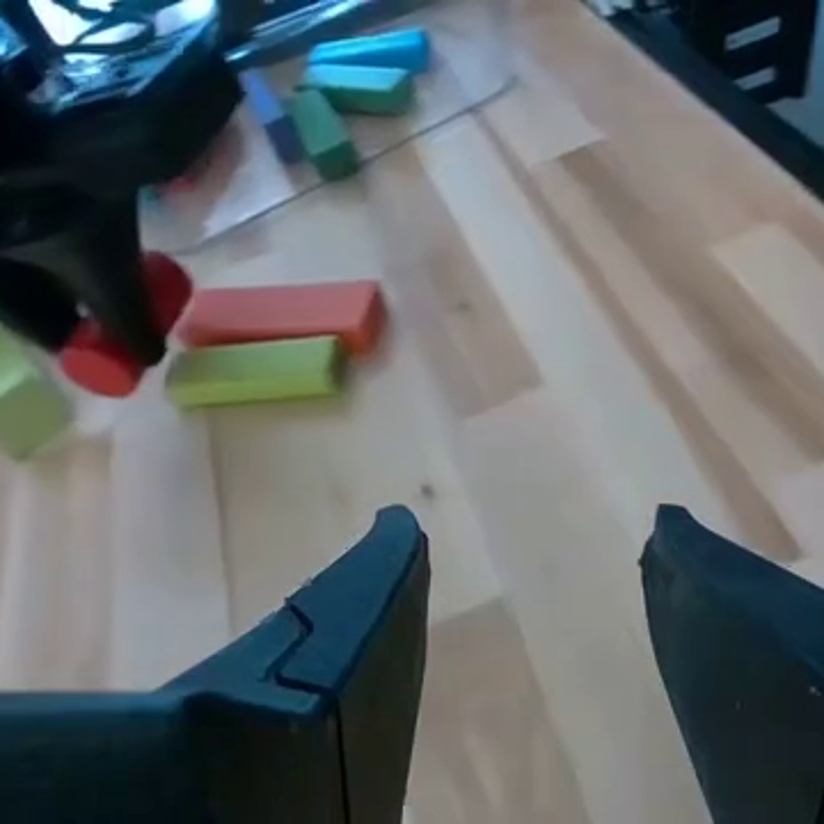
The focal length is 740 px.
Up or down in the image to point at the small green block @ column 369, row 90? up
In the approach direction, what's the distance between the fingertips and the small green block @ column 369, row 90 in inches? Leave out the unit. 14.3
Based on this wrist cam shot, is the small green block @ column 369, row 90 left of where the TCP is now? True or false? true
